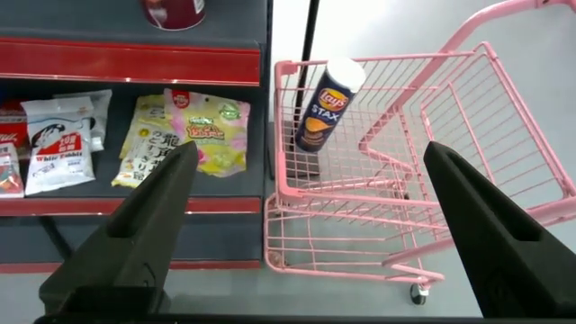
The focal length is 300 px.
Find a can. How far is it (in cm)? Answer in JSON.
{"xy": [343, 79], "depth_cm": 47.5}
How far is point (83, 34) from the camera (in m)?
0.303
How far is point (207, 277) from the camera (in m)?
1.069
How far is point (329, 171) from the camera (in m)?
1.294
